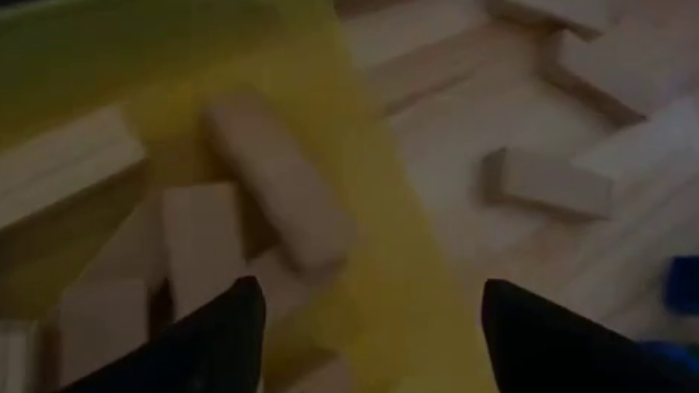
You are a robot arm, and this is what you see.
the long tan block at (255, 143) tip-to-tip length: 0.081m.
true width of the long tan block at (255, 143): 0.024m.
the long tan block at (255, 143) z-depth: 0.186m.
